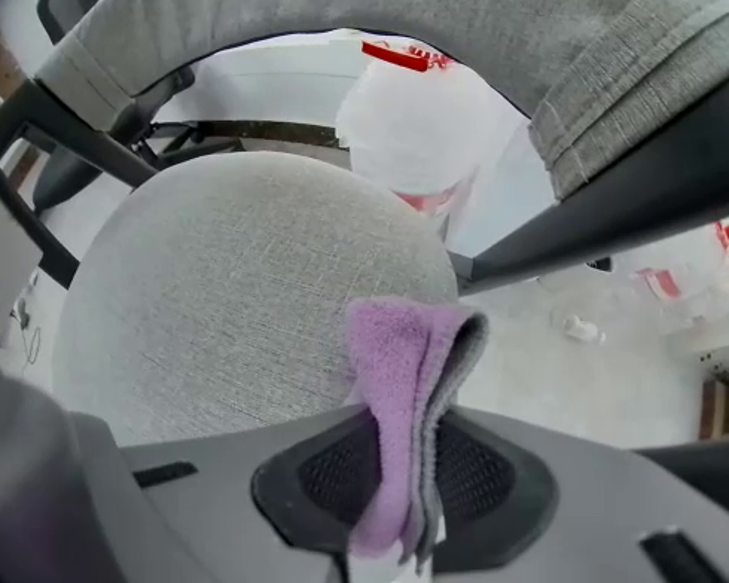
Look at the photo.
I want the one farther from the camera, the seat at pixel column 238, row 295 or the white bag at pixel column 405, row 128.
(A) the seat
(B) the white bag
(B) the white bag
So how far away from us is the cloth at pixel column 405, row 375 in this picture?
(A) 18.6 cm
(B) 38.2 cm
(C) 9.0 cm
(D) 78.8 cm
(C) 9.0 cm
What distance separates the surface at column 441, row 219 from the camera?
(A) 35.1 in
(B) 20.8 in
(B) 20.8 in
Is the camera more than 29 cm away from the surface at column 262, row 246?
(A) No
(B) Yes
(A) No
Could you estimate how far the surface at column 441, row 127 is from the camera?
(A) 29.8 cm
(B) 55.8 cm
(A) 29.8 cm
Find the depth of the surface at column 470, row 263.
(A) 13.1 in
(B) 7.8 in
(B) 7.8 in
